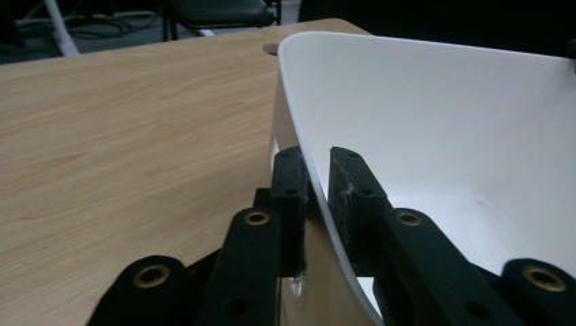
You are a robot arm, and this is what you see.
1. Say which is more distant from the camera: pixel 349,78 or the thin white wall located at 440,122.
thin white wall located at 440,122
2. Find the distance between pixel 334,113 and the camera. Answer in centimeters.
22
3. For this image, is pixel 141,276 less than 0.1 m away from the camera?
Yes.
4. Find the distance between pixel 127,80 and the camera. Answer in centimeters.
37
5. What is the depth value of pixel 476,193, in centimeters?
28
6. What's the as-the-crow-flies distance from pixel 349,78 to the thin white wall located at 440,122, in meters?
0.09
